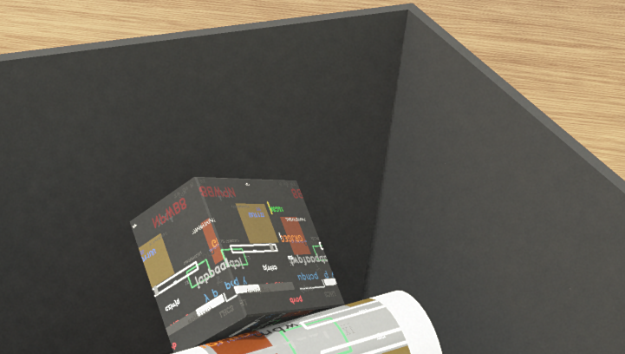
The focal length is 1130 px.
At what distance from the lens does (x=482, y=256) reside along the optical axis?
22.69 inches

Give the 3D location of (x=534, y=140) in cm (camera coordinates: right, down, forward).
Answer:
(10.3, -1.7, 52.0)

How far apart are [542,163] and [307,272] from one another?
4.71 inches

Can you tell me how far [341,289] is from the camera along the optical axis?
2.287 ft

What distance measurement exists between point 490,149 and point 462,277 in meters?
0.080

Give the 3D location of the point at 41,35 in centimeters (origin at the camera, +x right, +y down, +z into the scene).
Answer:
(-24.0, -12.5, 99.8)

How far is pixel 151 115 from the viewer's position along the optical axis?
56.2cm

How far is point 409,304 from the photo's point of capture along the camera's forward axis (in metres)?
0.515

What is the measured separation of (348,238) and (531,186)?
0.171m

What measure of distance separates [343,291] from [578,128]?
1.149 ft

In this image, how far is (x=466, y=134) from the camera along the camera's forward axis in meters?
0.570

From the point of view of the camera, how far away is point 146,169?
0.579m

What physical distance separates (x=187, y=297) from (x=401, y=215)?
182 millimetres

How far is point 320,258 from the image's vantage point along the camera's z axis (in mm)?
540

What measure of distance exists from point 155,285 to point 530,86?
58.4 centimetres

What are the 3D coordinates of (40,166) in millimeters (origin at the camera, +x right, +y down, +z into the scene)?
(-132, -5, 549)

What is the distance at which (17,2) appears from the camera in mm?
1047

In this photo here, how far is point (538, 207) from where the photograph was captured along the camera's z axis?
0.526 meters
